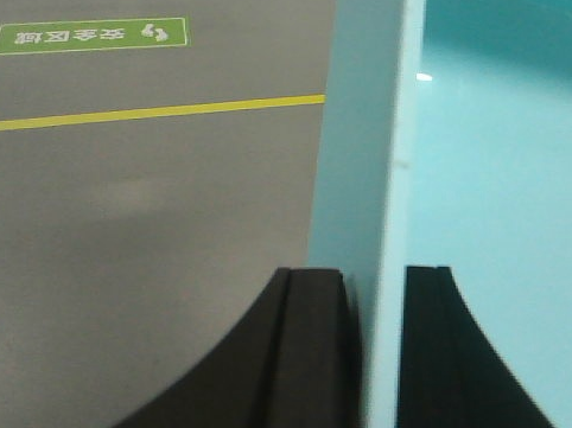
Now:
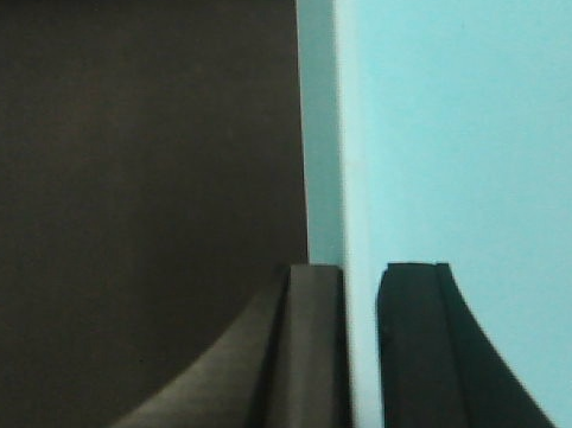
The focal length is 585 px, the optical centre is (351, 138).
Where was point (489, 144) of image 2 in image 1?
[485, 282]
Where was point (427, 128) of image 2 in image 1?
hidden
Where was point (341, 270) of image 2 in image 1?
on the gripper
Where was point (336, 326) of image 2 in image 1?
on the gripper
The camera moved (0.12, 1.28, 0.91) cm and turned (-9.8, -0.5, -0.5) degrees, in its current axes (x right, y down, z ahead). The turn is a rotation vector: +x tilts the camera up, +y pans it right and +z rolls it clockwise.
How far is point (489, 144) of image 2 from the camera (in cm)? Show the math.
Same point in image 1: (485, 282)
Lens distortion: small
With the camera's turn undone = (485, 282) rotated by (9.8, 0.5, 0.5) degrees = (486, 181)
Disparity in y = 181 - 144 = 37 px
Pixels from centre = 181 - 138 = 43 px
Depth = (focal length × move down - pixels from centre × move ahead) / disparity = (585 × 1.28 - 43 × 0.91) / 37 = (748.8 - 39.13) / 37 = 709.67 / 37 = 19.2 cm
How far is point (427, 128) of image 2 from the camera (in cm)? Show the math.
Same point in image 1: hidden, so can't triangulate
Estimated depth ≈ 19.4 cm
